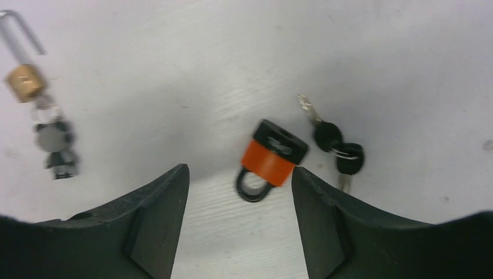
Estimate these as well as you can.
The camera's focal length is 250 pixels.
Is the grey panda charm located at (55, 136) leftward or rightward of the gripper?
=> It's left for the grey panda charm located at (55, 136).
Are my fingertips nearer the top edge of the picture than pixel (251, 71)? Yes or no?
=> No.
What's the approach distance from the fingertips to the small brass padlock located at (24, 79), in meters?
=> 0.116 m forward.
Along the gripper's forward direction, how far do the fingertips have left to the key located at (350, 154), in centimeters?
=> Around 4.0 cm forward.
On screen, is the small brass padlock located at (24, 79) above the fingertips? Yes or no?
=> Yes.
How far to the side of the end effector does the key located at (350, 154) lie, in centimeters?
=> About 8.9 cm to the right, I think.
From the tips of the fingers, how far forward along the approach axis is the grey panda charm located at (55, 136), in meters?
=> 0.076 m.
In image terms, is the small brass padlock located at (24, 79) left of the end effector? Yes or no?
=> yes
